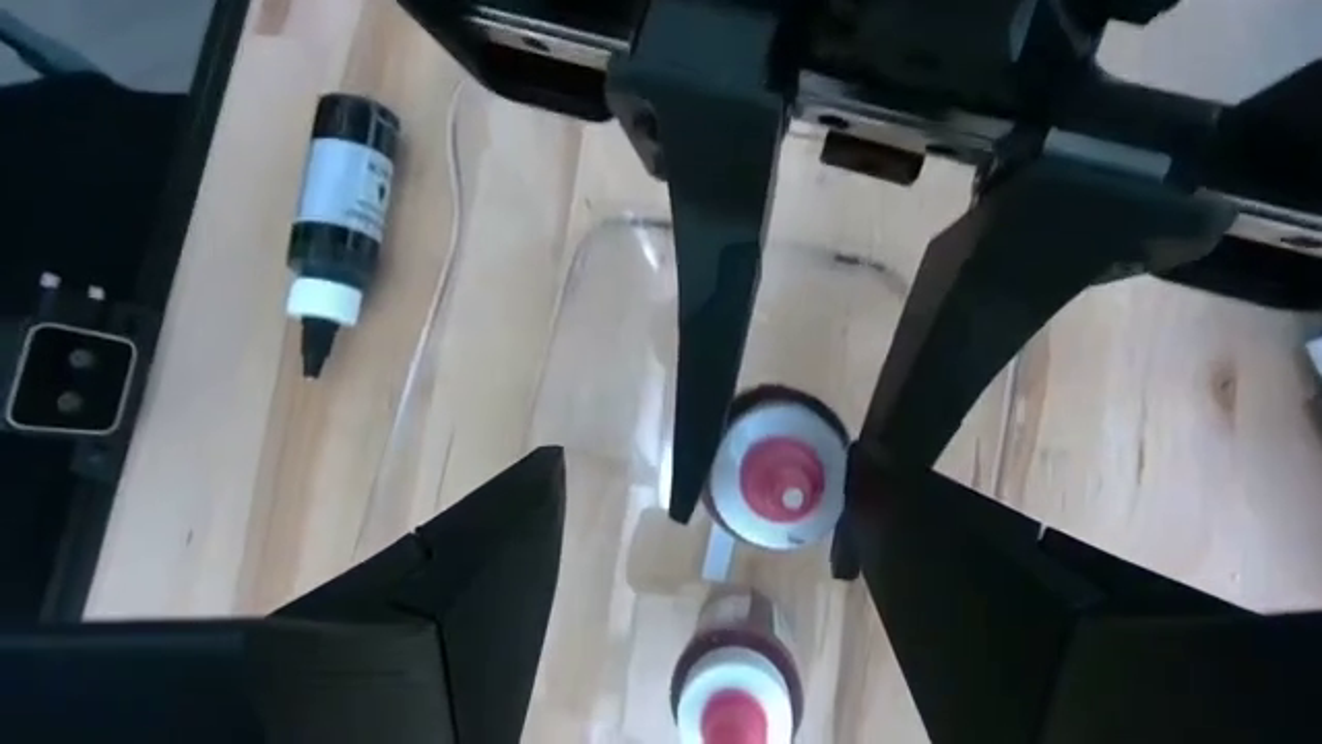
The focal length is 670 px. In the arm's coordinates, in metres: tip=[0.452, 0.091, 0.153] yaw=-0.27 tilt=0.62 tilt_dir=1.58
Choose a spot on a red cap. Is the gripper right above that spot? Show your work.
Red cap: at (781, 474)
Going straight down, the gripper lands at: (728, 484)
Offset right in the picture ≈ 0.010 m
Offset up in the picture ≈ 0.003 m
Picture right, in the arm's axes = (cos(yaw), sin(yaw)) = (cos(-0.27), sin(-0.27)) = (0.964, -0.267)
Picture up, in the arm's axes = (-sin(yaw), cos(yaw)) = (0.267, 0.964)
Move = offset right × picture right + offset up × picture up = 0.010 × (0.964, -0.267) + 0.003 × (0.267, 0.964) = (0.010, 0.000) m
Goal = tip + move = (0.452, 0.091) + (0.010, 0.000) = (0.462, 0.091) m
Distance to move = √(0.010² + 0.000²) = 0.010 m
Lined up (within 0.02 m)? 0.010 < 0.02, so yes
